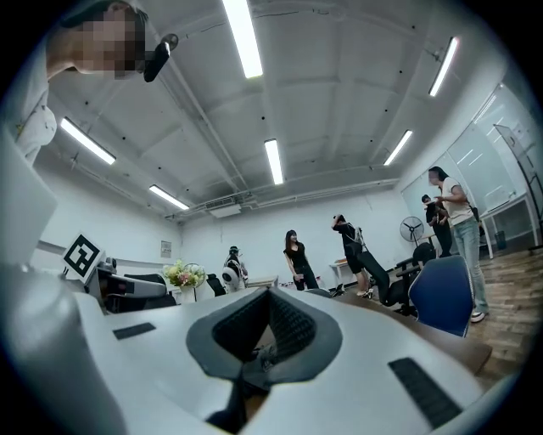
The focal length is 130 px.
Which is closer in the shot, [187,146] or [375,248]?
[187,146]

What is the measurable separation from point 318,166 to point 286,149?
4.256 ft

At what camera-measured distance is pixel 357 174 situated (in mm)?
3644

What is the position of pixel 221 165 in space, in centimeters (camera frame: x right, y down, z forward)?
(-107.3, -126.1, 259.8)

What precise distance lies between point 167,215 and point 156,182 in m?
1.300

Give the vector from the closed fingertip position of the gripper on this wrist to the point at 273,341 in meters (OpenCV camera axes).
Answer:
(0.019, 0.409, 0.284)

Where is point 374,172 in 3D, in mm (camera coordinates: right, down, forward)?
(3567, -1727, 3532)

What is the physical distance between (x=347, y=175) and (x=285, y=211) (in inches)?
94.36

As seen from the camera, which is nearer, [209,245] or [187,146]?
[187,146]

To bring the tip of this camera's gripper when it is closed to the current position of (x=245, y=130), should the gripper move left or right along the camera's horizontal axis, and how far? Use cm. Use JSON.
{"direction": "left", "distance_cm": 49.2}

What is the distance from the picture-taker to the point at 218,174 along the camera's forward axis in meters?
3.012

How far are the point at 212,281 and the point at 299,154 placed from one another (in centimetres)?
409.0

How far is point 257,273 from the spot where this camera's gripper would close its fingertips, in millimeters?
3598

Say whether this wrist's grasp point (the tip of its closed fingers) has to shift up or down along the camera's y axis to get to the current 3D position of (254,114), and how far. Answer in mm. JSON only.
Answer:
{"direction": "up", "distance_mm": 2061}

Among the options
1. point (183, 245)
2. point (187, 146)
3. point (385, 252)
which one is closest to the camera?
point (187, 146)

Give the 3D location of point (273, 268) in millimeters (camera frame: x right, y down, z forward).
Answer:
(84, 1264, 3378)

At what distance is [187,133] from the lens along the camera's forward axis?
5.974 feet

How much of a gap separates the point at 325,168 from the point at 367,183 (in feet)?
4.540

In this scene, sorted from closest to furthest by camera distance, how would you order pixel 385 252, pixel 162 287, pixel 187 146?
pixel 162 287
pixel 187 146
pixel 385 252

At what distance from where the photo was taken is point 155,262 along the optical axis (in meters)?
2.964

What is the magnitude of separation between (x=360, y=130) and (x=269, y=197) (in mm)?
3160

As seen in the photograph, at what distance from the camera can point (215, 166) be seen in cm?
256.3

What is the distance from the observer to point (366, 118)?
2.139 metres

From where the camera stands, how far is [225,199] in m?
3.313

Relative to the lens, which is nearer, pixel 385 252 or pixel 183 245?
pixel 385 252

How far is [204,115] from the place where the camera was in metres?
1.602

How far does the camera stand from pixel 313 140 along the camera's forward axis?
2.780 metres
